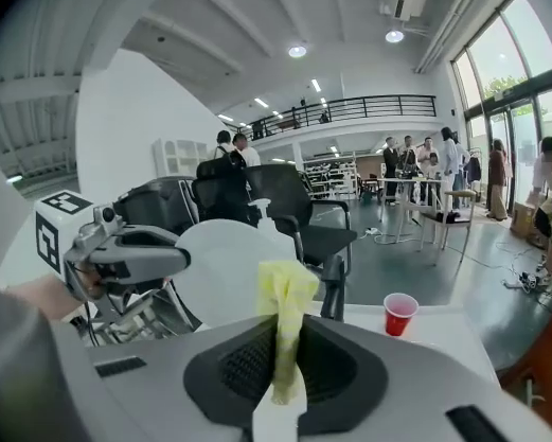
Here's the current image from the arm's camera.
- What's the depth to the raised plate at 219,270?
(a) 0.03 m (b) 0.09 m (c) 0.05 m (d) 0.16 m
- (d) 0.16 m
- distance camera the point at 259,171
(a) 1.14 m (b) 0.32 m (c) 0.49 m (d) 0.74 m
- (a) 1.14 m
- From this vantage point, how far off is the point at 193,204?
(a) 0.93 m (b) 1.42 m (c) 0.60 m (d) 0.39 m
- (b) 1.42 m
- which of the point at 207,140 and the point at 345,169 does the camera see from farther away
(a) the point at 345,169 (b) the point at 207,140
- (a) the point at 345,169
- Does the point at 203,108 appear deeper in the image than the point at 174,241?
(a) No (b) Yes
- (b) Yes
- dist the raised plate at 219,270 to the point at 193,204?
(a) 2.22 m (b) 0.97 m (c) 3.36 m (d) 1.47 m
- (d) 1.47 m
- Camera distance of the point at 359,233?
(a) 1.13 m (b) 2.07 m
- (b) 2.07 m
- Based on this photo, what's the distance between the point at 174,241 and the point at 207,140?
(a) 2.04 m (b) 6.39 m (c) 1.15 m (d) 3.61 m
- (d) 3.61 m
